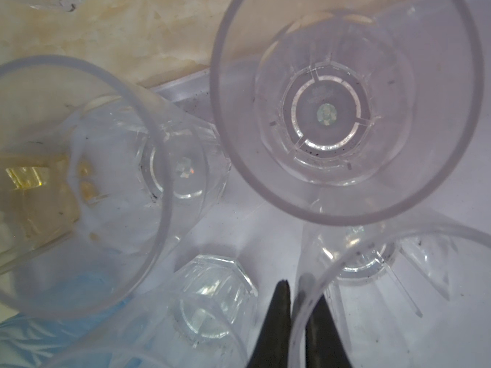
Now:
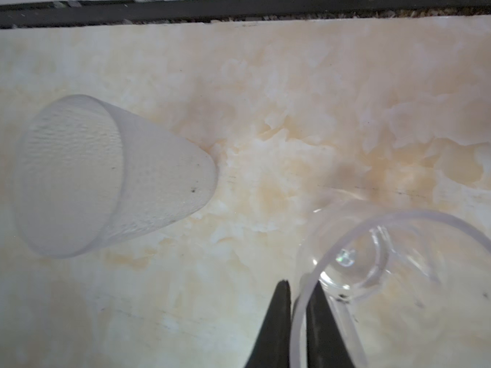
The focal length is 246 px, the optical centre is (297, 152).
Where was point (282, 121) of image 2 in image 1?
out of view
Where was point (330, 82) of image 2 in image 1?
out of view
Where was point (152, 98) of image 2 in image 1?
out of view
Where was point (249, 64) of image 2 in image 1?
out of view
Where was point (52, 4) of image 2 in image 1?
out of view
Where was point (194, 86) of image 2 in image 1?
out of view
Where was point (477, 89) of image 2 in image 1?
out of view
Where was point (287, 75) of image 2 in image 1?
out of view
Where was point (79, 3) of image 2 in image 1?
out of view
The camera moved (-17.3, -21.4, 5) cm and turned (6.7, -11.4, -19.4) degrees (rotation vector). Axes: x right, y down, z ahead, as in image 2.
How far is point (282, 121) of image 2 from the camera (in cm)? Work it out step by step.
In image 1: out of view, so can't triangulate
Depth ≈ 20.3 cm
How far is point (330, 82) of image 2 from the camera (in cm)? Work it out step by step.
In image 1: out of view, so can't triangulate
Depth ≈ 19.7 cm
